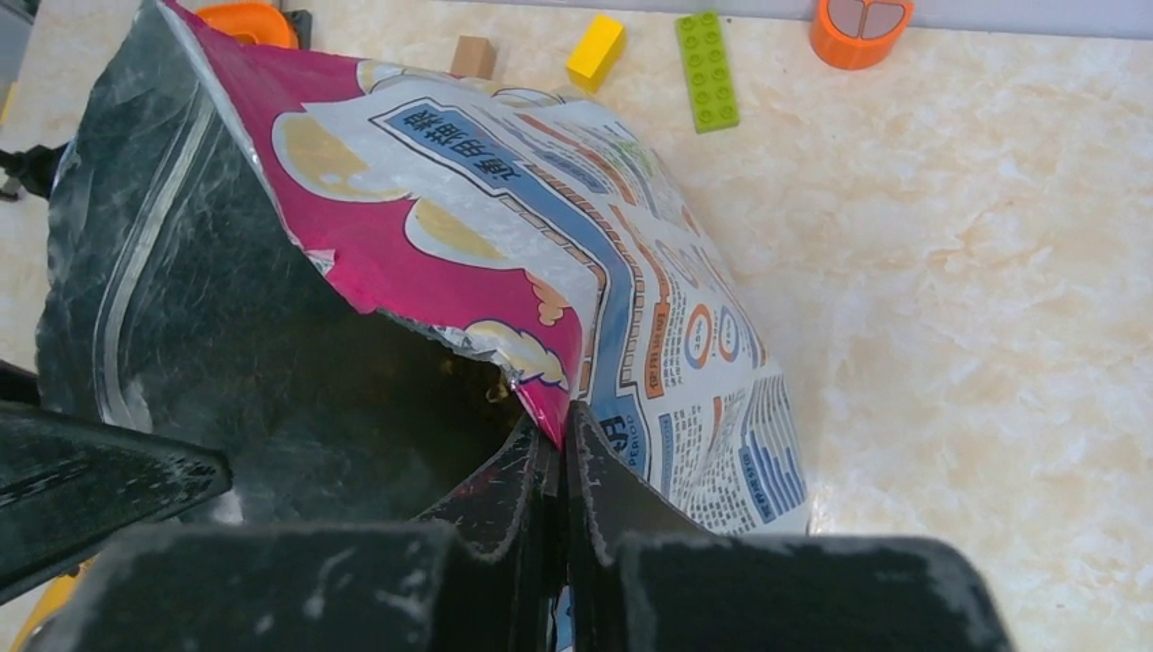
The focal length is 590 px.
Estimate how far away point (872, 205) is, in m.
0.430
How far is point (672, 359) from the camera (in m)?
0.195
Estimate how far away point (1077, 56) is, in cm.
42.0
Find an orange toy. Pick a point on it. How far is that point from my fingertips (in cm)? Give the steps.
Where the fingertips would meet: at (561, 411), depth ≈ 14.9 cm
Orange toy: at (866, 37), depth ≈ 41.7 cm
Ahead = object depth - fingertip depth = 41.7 - 14.9 = 26.8 cm
Right of the fingertips ≈ 21.2 cm
Down from the fingertips ≈ -23.0 cm
Total distance = √(ahead² + right² + down²) = √(26.8² + 21.2² + (-23.0)²) = 41.2 cm
